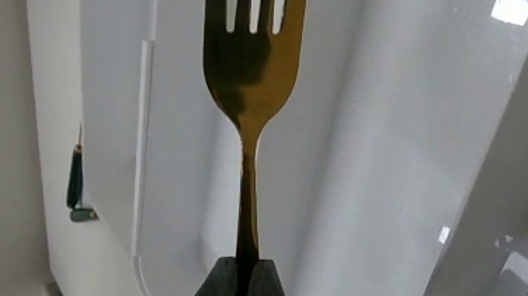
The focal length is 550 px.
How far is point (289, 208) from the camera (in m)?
0.21
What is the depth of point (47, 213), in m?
0.72
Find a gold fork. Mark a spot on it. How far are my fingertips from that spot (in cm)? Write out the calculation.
Where the fingertips would meet: at (247, 270), depth ≈ 14.9 cm
Gold fork: at (249, 66), depth ≈ 13.4 cm
Ahead = object depth - fingertip depth = 13.4 - 14.9 = -1.5 cm
Right of the fingertips ≈ 0.1 cm
Down from the fingertips ≈ -5.1 cm
Straight-line distance = sqrt(ahead^2 + right^2 + down^2) = sqrt((-1.5)^2 + 0.1^2 + (-5.1)^2) = 5.3 cm
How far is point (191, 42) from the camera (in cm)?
24.3
